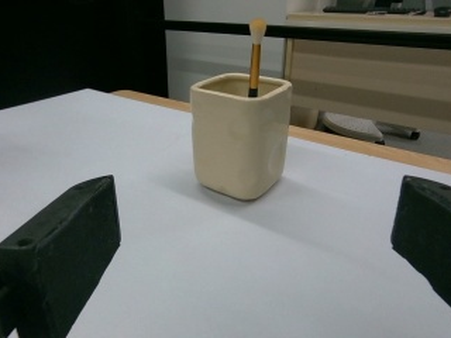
1. Tell me the move, in the camera's own directions (left/right, up/down, forward/back), that brings the makeup brush at (258, 24) to where the cream square cup at (240, 130) is. (in cm) Positive means right and down and forward. Return JSON.
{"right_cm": -1.2, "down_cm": 7.2, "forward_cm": 4.2}
2. Is the cream square cup narrow enough to fit between fingers with a 7cm opening? Return JSON.
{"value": false}
